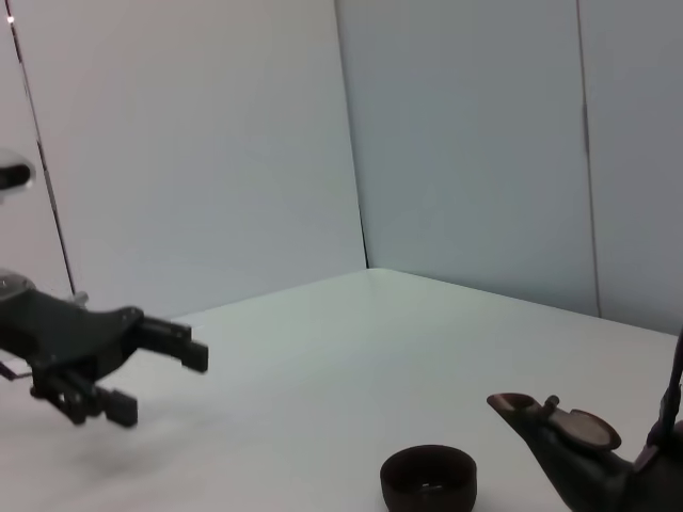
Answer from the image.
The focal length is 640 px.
[request] Farther one, the spot at pixel (176, 485) or the spot at pixel (189, 266)?
[reply] spot at pixel (189, 266)
[request] Farther one, the spot at pixel (105, 117) or the spot at pixel (351, 417)?
[reply] spot at pixel (105, 117)
[request] Farther one, the spot at pixel (3, 308) or the spot at pixel (311, 392)?
[reply] spot at pixel (311, 392)
[request] how far is it the spot at pixel (79, 176) to the spot at pixel (176, 485)
Report lengths in centimetres.
[reply] 45.1
[request] I'm wondering how far the spot at pixel (105, 117) is from the spot at pixel (3, 308). Report lengths in centimetres.
[reply] 38.4
[request] Where along the depth axis is the spot at pixel (79, 176), counting from the camera in centimetres?
[reply] 74.3
